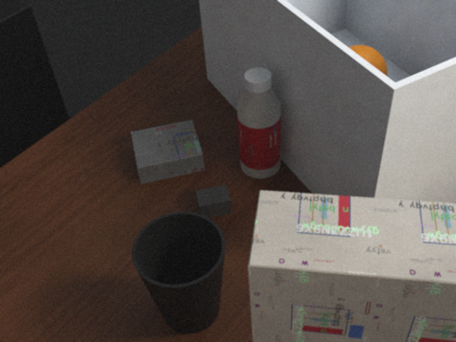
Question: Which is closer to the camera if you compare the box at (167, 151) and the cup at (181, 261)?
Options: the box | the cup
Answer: the cup

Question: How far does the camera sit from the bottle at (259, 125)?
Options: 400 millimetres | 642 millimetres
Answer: 642 millimetres

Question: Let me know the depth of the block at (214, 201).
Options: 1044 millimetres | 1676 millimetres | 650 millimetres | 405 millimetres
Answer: 650 millimetres

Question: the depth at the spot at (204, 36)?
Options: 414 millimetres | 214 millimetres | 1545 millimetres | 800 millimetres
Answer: 800 millimetres

